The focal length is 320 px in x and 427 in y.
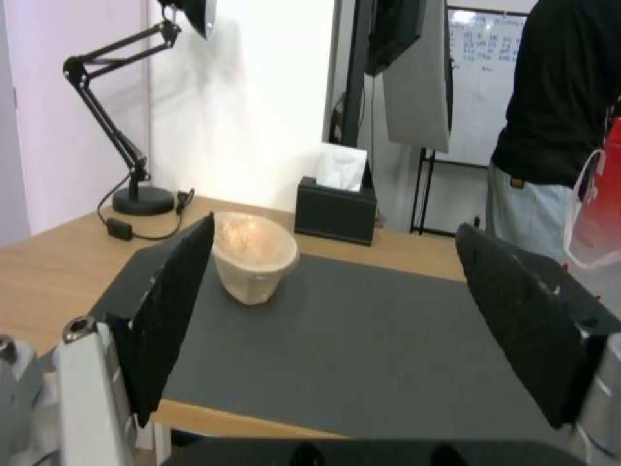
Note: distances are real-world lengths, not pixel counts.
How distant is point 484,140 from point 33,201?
3041 mm

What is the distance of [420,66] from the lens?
1.826m

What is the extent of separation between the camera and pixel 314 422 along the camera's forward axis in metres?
0.332

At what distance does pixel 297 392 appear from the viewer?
0.363m

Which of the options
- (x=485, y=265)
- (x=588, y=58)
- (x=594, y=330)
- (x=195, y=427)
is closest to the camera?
(x=594, y=330)

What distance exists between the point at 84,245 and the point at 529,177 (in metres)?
1.449

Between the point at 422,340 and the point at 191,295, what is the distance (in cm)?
43.3

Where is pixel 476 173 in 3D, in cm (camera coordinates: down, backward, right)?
(-43.5, -296.5, 159.1)

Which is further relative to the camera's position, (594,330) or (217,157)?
(217,157)

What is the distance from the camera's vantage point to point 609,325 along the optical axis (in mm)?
73

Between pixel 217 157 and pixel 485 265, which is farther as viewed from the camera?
pixel 217 157

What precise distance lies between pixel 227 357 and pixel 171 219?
1.548 feet

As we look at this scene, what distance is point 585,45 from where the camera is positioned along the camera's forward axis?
107.2 cm

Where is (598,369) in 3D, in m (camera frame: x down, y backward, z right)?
(0.023, -0.072, 0.067)

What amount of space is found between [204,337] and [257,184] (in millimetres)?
588

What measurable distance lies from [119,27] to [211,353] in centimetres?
85.1

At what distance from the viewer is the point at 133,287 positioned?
0.281 feet

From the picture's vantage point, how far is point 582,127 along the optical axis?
1125 mm

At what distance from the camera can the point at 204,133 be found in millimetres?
952

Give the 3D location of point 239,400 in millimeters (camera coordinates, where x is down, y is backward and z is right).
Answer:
(136, -344, -75)

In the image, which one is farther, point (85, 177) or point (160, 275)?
point (85, 177)

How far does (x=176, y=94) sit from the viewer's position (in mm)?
939

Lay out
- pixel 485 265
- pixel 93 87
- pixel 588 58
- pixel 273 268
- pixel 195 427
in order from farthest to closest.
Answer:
pixel 588 58 → pixel 93 87 → pixel 273 268 → pixel 195 427 → pixel 485 265
